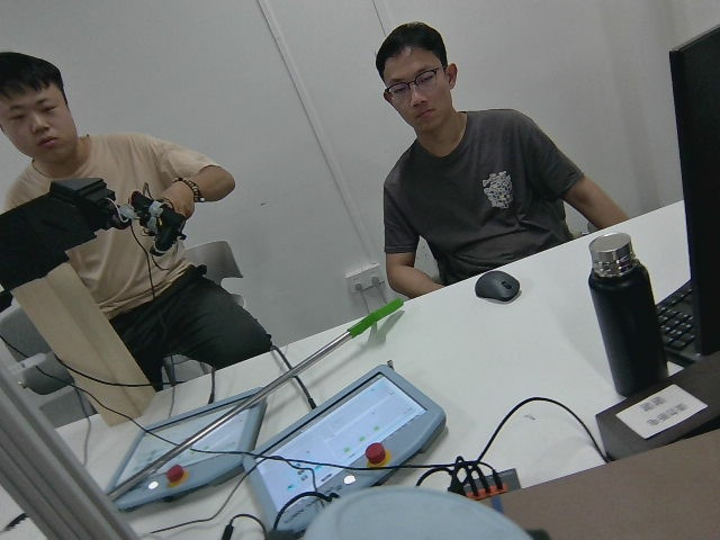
[request] How much further from the lens than the spot at (x=213, y=502) is the spot at (x=248, y=63), in feet? Answer in JSON.
[reply] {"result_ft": 4.2}
[request] Camera-to-spot at (x=107, y=117) range, in feet? Answer in JSON.
[reply] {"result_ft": 7.3}
[request] How much further from the camera does the spot at (x=235, y=78) appear to be than the spot at (x=557, y=209), in feet? Answer in JSON.
[reply] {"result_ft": 2.3}
[request] Please report the distance between the lens and the spot at (x=250, y=161). Use feet. Answer in JSON.
[reply] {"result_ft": 7.5}
[request] Would the spot at (x=378, y=422) be more than 1.4 feet from the camera in this shot? Answer in JSON.
[reply] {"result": true}
[request] Estimate the true distance between the spot at (x=378, y=422) and the spot at (x=107, y=117). Use feet. Answer in JSON.
[reply] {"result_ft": 6.5}
